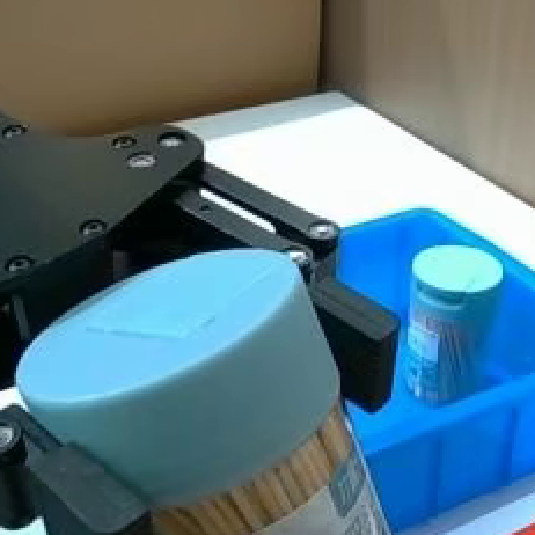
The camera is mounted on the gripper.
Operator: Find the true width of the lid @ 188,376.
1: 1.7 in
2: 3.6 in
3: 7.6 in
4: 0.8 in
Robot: 1
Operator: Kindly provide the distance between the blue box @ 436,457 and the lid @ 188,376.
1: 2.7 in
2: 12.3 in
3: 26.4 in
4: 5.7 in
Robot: 2
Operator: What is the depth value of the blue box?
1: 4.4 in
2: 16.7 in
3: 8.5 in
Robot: 2
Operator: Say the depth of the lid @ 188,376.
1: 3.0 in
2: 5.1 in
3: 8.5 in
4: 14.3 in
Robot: 2
